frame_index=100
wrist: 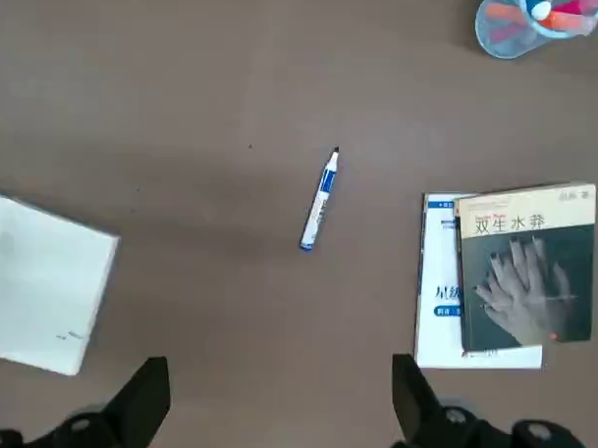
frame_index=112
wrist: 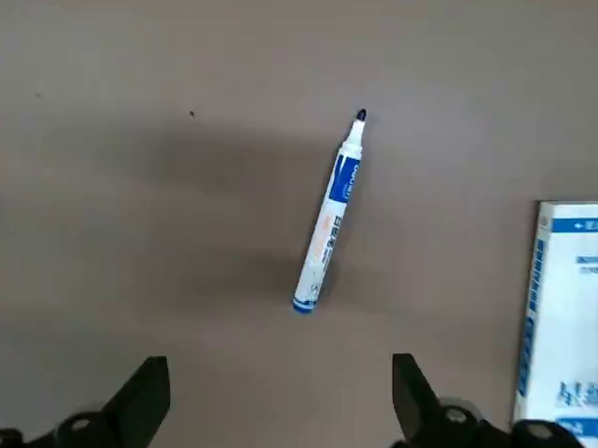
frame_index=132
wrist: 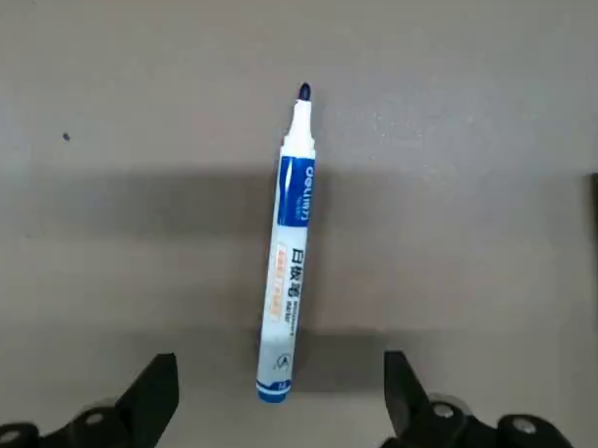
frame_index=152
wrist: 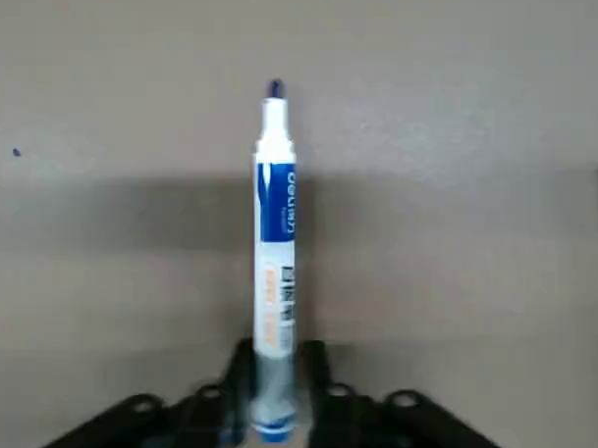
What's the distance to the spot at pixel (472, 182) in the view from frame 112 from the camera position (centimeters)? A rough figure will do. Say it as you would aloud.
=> twenty-four centimetres
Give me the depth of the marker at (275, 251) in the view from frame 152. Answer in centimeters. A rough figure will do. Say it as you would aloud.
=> fourteen centimetres
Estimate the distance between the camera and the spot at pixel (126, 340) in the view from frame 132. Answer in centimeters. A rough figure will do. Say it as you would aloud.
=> eighteen centimetres
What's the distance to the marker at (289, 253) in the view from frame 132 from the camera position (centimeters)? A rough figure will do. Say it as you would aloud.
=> sixteen centimetres
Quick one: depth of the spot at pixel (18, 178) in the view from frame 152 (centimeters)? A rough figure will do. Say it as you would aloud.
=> fifteen centimetres
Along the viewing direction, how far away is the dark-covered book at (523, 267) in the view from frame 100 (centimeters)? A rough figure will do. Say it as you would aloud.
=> forty-eight centimetres
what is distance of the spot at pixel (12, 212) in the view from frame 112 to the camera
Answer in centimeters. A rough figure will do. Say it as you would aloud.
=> twenty-seven centimetres
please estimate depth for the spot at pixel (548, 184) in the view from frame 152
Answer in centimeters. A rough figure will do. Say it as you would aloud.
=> fourteen centimetres
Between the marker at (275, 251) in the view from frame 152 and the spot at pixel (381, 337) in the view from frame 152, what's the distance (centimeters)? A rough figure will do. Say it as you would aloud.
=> six centimetres
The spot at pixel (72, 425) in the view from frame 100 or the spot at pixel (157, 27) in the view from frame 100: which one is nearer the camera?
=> the spot at pixel (72, 425) in the view from frame 100
